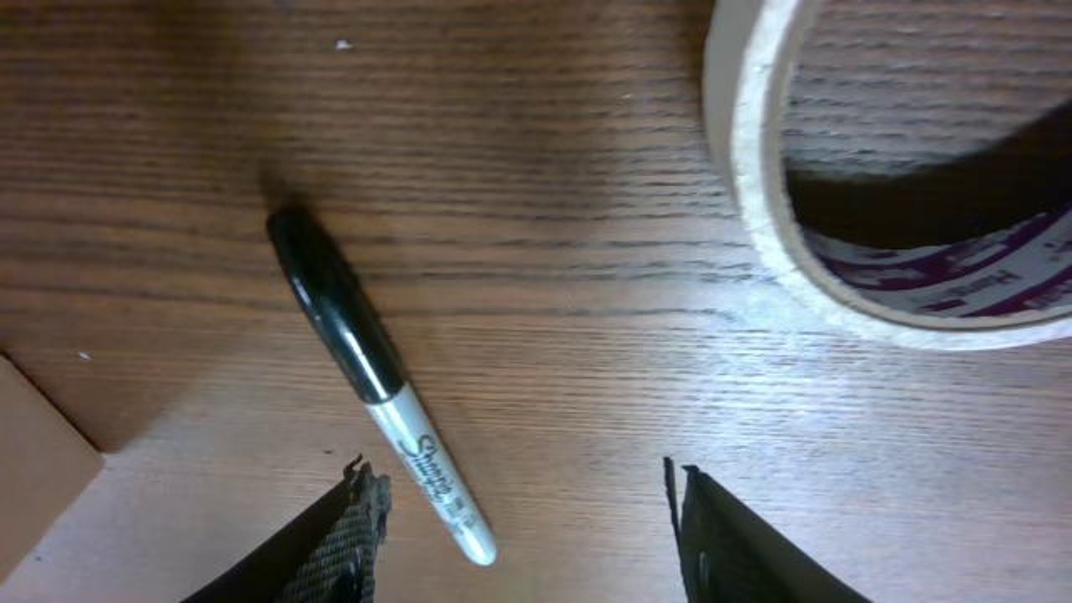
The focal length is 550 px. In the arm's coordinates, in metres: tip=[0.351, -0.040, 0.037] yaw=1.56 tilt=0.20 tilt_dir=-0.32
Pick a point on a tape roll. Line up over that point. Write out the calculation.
Tape roll: at (974, 293)
Spot straight below the gripper: (543, 333)
Offset right in the picture ≈ 0.079 m
Offset up in the picture ≈ 0.028 m
Picture right, in the arm's axes = (cos(yaw), sin(yaw)) = (cos(1.56), sin(1.56)) = (0.011, 1.000)
Picture up, in the arm's axes = (-sin(yaw), cos(yaw)) = (-1.000, 0.011)
Move = offset right × picture right + offset up × picture up = 0.079 × (0.011, 1.000) + 0.028 × (-1.000, 0.011) = (-0.027, 0.079) m
Target = tip + move = (0.351, -0.040) + (-0.027, 0.079) = (0.324, 0.039) m
Distance to move = √((-0.027)² + 0.079²) = 0.083 m
Lined up already (within 0.02 m)? 0.083 ≥ 0.02, so no
